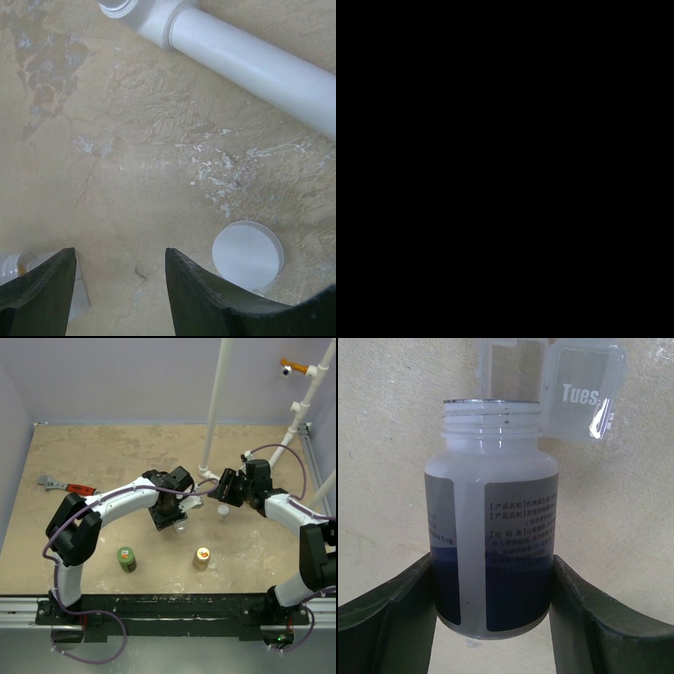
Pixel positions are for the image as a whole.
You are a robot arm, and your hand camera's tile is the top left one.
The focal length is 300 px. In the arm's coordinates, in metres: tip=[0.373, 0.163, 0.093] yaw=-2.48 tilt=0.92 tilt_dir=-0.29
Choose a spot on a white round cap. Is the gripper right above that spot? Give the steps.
White round cap: pixel (248, 254)
Going straight down, the gripper lands at: (189, 220)
Offset right in the picture ~ 0.042 m
Offset up in the picture ~ -0.014 m
Picture right, in the arm's axes = (cos(yaw), sin(yaw)) = (cos(-2.48), sin(-2.48)) = (-0.789, -0.614)
Picture up, in the arm's axes = (-sin(yaw), cos(yaw)) = (0.614, -0.789)
Move = offset right * picture right + offset up * picture up = 0.042 * (-0.789, -0.614) + (-0.014) * (0.614, -0.789) = (-0.042, -0.015) m
Goal = tip + move = (0.373, 0.163) + (-0.042, -0.015) = (0.331, 0.148) m
Distance to move = sqrt((-0.042)**2 + (-0.015)**2) = 0.045 m
Lined up (within 0.02 m)? 0.045 >= 0.02, so no
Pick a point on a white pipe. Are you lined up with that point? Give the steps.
White pipe: pixel (297, 84)
Going straight down, the gripper lands at: (189, 220)
Offset right in the picture ~ 0.069 m
Offset up in the picture ~ 0.078 m
Picture right, in the arm's axes = (cos(yaw), sin(yaw)) = (cos(-2.48), sin(-2.48)) = (-0.789, -0.614)
Picture up, in the arm's axes = (-sin(yaw), cos(yaw)) = (0.614, -0.789)
Move = offset right * picture right + offset up * picture up = 0.069 * (-0.789, -0.614) + 0.078 * (0.614, -0.789) = (-0.007, -0.104) m
Goal = tip + move = (0.373, 0.163) + (-0.007, -0.104) = (0.366, 0.059) m
Distance to move = sqrt((-0.007)**2 + (-0.104)**2) = 0.104 m
Lined up (within 0.02 m)? 0.104 >= 0.02, so no
